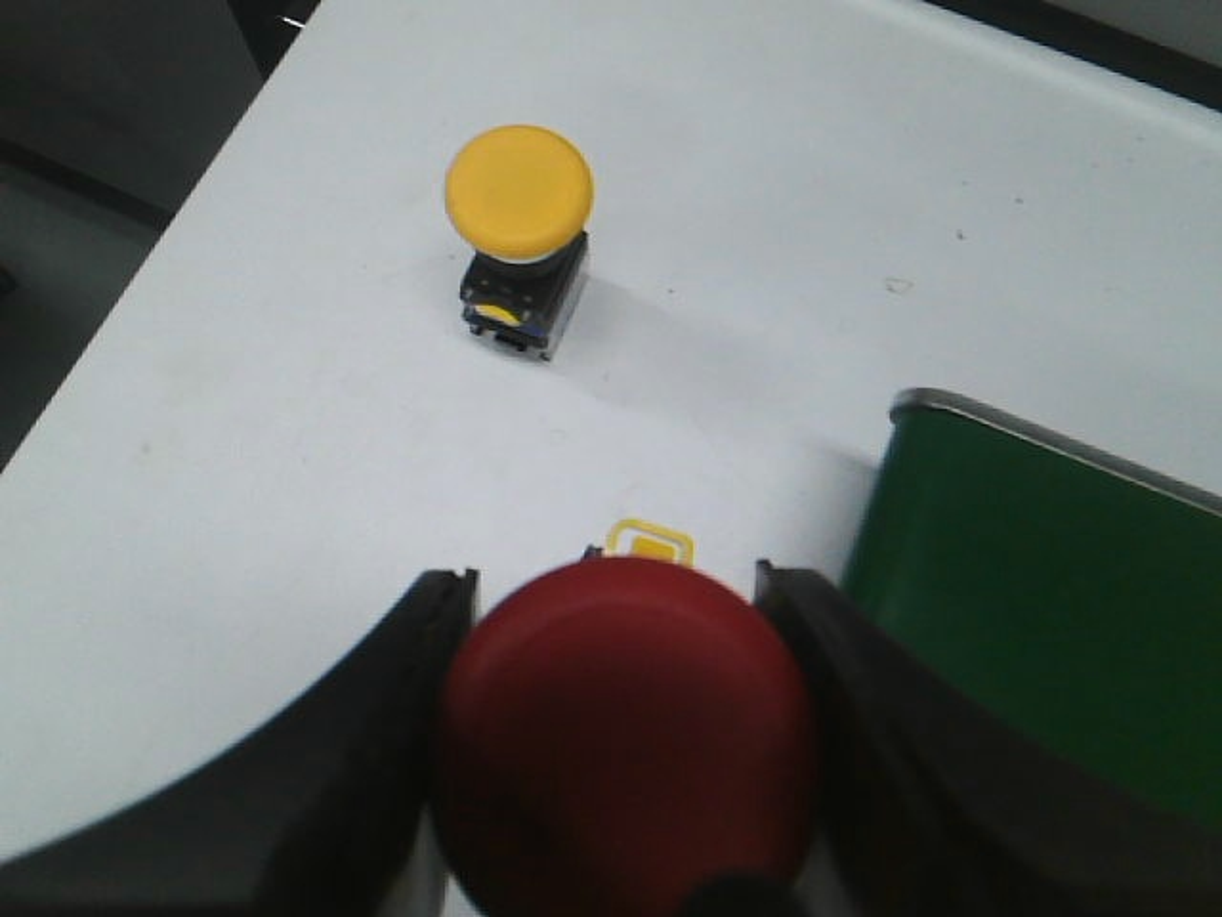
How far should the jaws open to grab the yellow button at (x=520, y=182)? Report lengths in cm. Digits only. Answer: 3.7
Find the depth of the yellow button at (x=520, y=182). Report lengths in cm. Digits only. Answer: 24.0
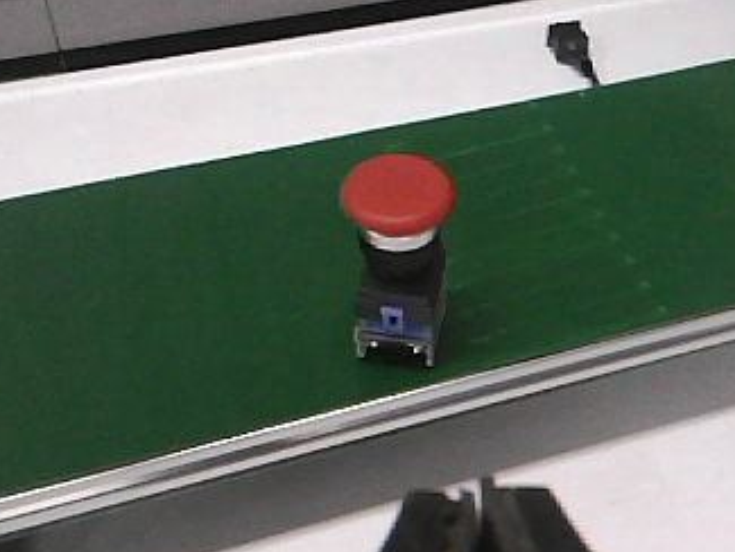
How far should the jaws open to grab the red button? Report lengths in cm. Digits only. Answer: 3.7
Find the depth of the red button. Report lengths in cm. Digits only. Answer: 35.9
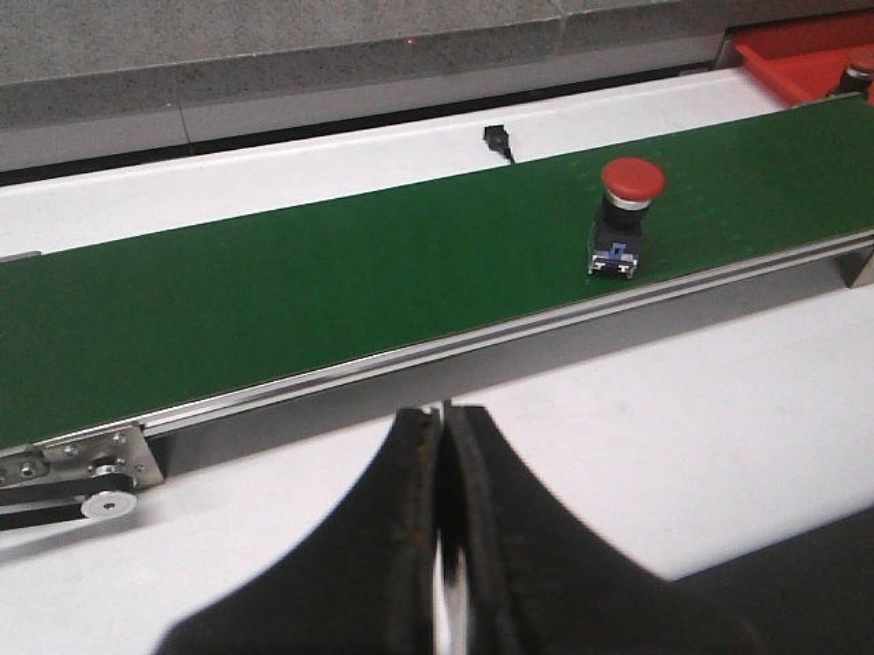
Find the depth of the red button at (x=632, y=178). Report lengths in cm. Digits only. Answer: 42.5
